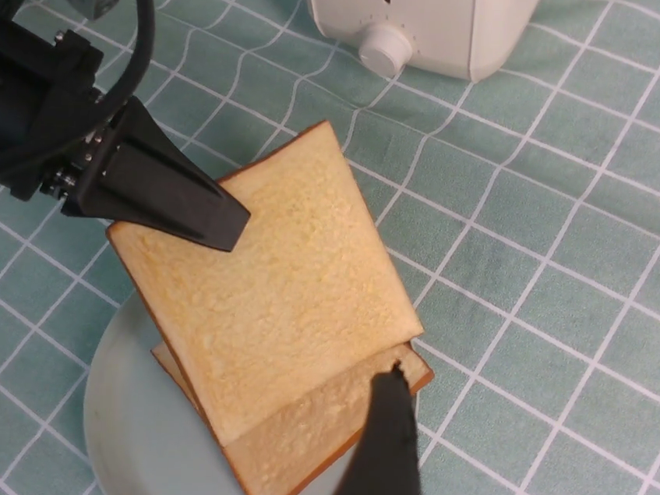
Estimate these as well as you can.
depth reading for the spot at pixel (318, 286) ... 33.8 cm
farther of the spot at pixel (149, 169) and the plate seen at (129, 426) ... the plate seen at (129, 426)
the plate seen at (129, 426) to the spot at pixel (318, 286) dist ... 14.7 cm
